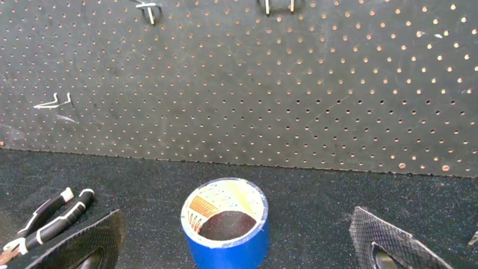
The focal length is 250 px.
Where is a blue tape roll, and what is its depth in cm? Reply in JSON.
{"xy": [236, 253], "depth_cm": 21.4}
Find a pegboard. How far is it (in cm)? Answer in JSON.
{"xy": [327, 85], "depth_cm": 31.4}
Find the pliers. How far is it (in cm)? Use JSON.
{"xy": [33, 235], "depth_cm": 29.5}
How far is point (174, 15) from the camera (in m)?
0.320
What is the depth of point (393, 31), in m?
0.273
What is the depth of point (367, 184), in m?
0.329
